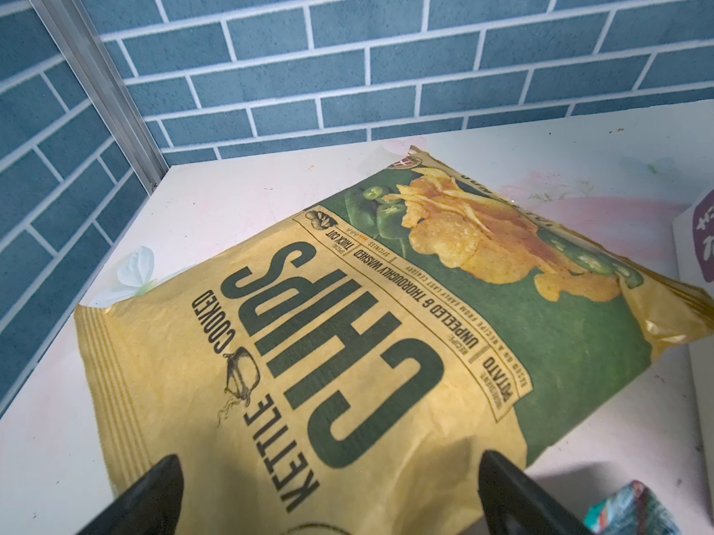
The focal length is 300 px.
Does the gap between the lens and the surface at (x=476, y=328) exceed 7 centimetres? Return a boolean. true
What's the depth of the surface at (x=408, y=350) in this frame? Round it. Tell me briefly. In this image, the depth of the surface at (x=408, y=350) is roughly 12 centimetres.
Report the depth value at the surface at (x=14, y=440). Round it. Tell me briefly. The surface at (x=14, y=440) appears at a camera distance of 16 centimetres.
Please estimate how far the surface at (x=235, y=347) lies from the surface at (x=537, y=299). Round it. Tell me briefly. The 3D distance between the surface at (x=235, y=347) and the surface at (x=537, y=299) comes to 14 centimetres.
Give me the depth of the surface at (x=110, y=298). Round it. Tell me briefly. The camera is separated from the surface at (x=110, y=298) by 25 centimetres.
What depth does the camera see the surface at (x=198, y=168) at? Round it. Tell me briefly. In camera coordinates, the surface at (x=198, y=168) has a depth of 39 centimetres.
